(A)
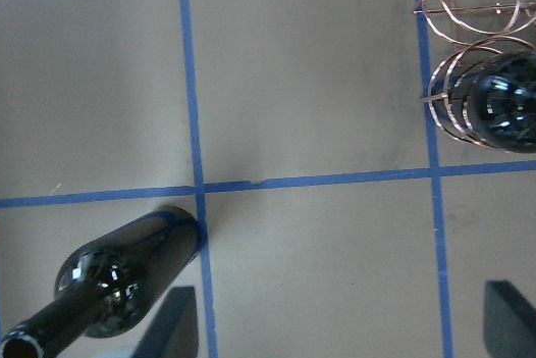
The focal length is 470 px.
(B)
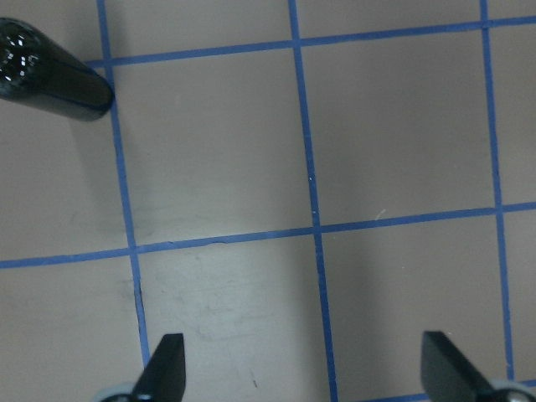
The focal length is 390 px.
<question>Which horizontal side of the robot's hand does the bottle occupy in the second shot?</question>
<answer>Left</answer>
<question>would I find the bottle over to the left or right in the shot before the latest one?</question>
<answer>Left</answer>
